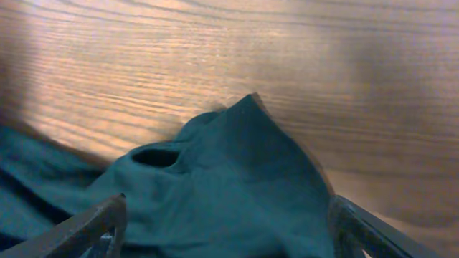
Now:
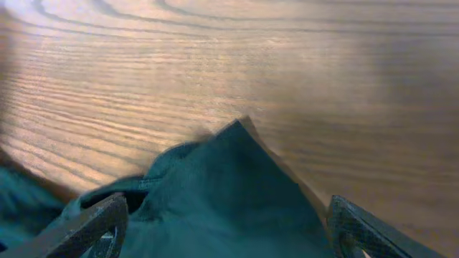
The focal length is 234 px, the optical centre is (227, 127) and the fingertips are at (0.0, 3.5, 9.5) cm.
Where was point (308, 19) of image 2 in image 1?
[306, 15]
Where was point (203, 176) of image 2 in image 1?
[225, 138]
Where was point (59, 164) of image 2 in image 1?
[86, 135]
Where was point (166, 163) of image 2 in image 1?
[192, 129]
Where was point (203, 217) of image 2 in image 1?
[226, 169]
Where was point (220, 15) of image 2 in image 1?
[230, 8]
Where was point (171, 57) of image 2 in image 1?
[186, 43]
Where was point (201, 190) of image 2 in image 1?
[224, 149]
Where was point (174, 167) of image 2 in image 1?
[200, 131]
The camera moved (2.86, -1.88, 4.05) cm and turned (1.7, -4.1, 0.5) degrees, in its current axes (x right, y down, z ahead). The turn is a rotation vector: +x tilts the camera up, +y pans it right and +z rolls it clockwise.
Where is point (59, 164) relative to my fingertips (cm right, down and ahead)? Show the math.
Same point in image 1: (86, 135)
Lens distortion: small
With the camera's turn undone = (86, 135) rotated by (-1.7, 4.1, -0.5) degrees = (108, 143)
Disparity in x = 108 − 59 = 49 px
Pixels from centre = 108 − 227 = -119 px
Depth = (focal length × move right − pixels from centre × move ahead) ÷ disparity = (234 × 2.86 − (-119) × 4.05) ÷ 49 = (669.24 − (-481.95)) ÷ 49 = 1151.19 ÷ 49 = 23.5 cm
Right of the camera ≈ -17.1 cm
Down from the camera ≈ 3.7 cm
Offset = (right, down, depth) − fingertips = (-17.1, 3.7, 23.5) − (0.0, 3.5, 9.5) = (-17.1, 0.2, 14.0) cm
Would the fingertips close on that exact spot? no
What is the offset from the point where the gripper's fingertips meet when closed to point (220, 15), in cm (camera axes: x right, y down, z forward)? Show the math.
Same point in image 1: (230, 8)
Lens distortion: small
With the camera's turn undone = (230, 8) rotated by (-1.7, 4.1, -0.5) degrees = (246, 16)
Disparity in x = 246 − 220 = 26 px
Pixels from centre = 246 − 227 = 19 px
Depth = (focal length × move right − pixels from centre × move ahead) ÷ disparity = (234 × 2.86 − 19 × 4.05) ÷ 26 = (669.24 − 76.95) ÷ 26 = 592.29 ÷ 26 = 22.8 cm
Right of the camera ≈ -0.7 cm
Down from the camera ≈ -11.1 cm
Offset = (right, down, depth) − fingertips = (-0.7, -11.1, 22.8) − (0.0, 3.5, 9.5) = (-0.7, -14.6, 13.3) cm
Would the fingertips close on that exact spot? no
